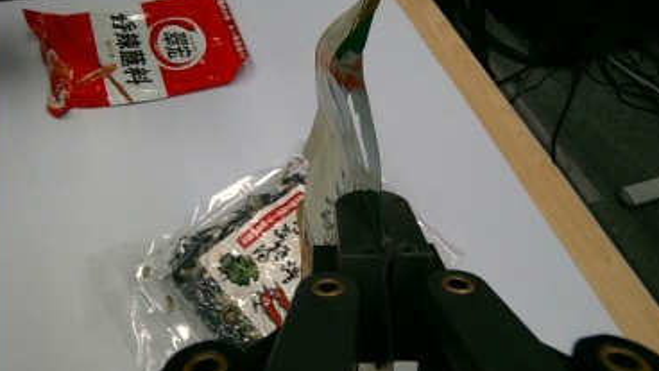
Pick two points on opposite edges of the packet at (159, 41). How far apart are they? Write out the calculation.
Actual size ≈ 20.8 cm
Edge pixels: (45, 62), (237, 27)
Size in pixels = √((237 - 45)² + (62 - 27)²) = 195 px
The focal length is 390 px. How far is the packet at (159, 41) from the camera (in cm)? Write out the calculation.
Depth = focal length × actual size / size in pixels = 390 × 20.8 / 195 = 41.6 cm
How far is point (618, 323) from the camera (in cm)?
38.1
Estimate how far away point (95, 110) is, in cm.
40.7
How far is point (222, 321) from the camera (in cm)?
31.0
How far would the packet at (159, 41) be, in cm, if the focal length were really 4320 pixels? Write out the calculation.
Depth = focal length × actual size / size in pixels = 4320 × 20.8 / 195 = 460.8 cm
